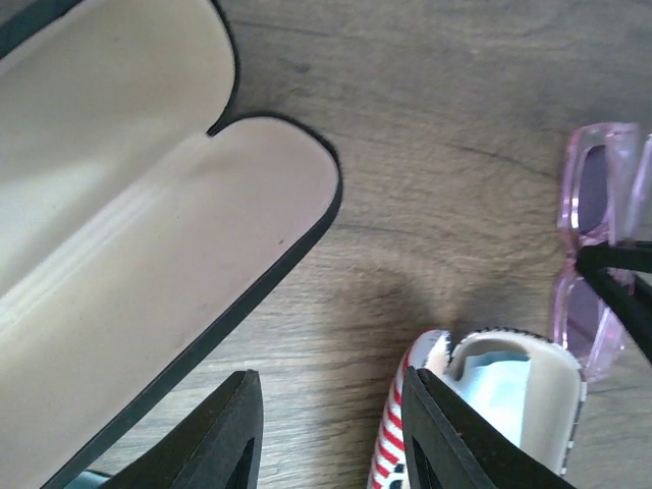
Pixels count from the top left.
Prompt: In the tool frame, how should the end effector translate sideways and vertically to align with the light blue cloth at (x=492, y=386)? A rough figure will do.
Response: Right 3 in and down 3 in.

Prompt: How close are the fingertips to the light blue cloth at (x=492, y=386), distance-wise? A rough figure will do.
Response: Approximately 5 in.

